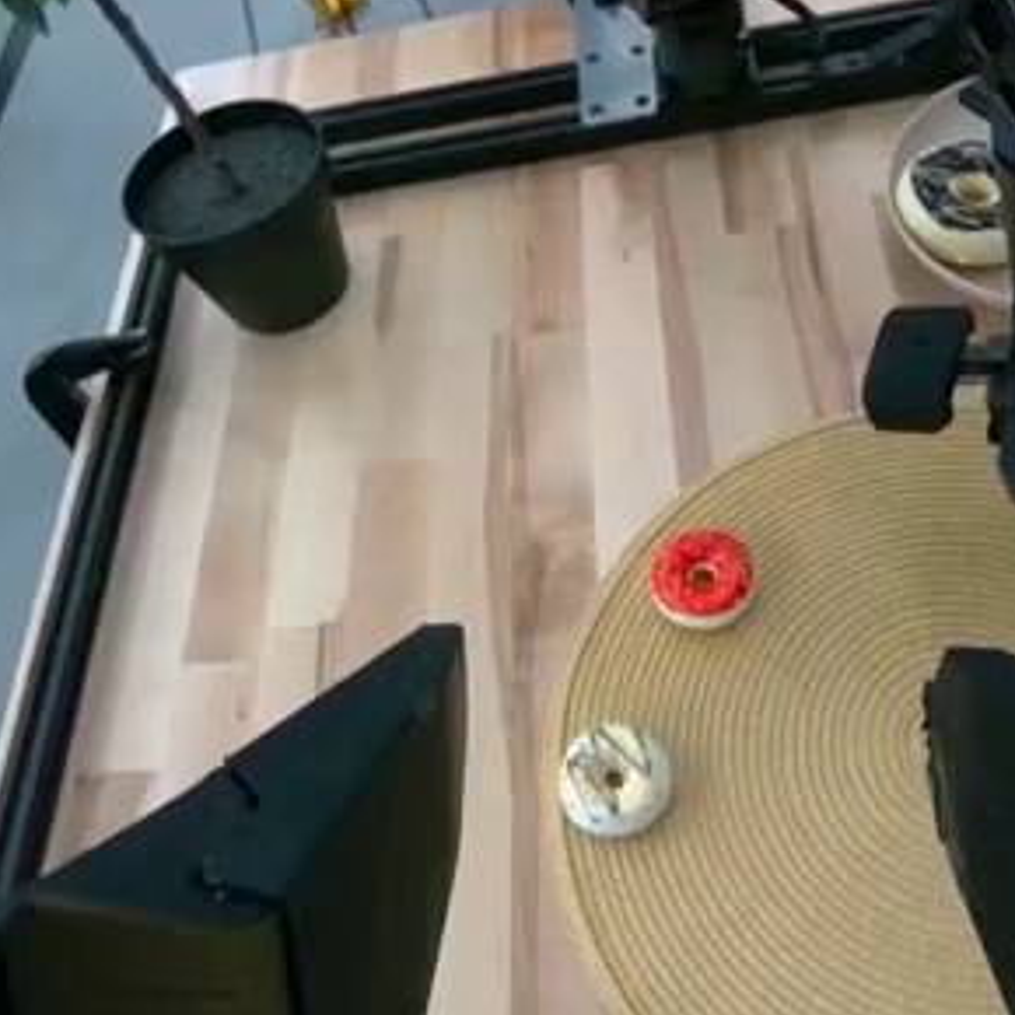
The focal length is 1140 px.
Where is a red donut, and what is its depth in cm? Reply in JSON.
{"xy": [701, 572], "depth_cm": 54.1}
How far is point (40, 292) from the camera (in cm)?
214.3
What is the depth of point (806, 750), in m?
0.50
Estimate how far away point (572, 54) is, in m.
0.80
